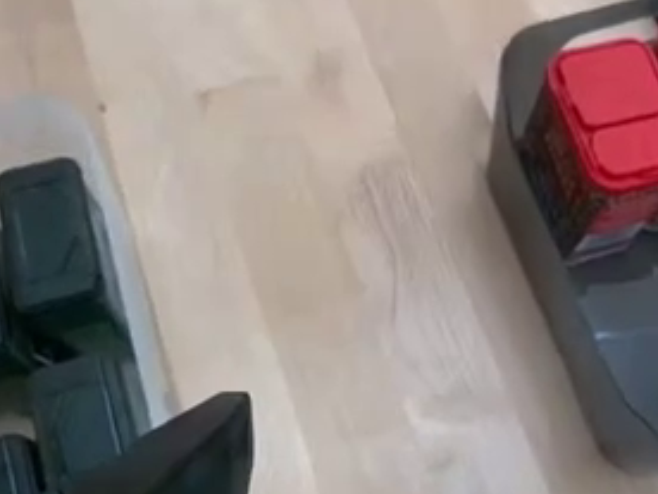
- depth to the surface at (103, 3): 430 millimeters
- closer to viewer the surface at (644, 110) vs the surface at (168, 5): the surface at (644, 110)
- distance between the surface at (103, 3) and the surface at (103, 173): 105 millimeters
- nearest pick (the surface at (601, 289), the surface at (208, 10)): the surface at (601, 289)
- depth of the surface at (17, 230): 286 millimeters
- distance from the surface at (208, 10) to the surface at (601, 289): 252 millimeters
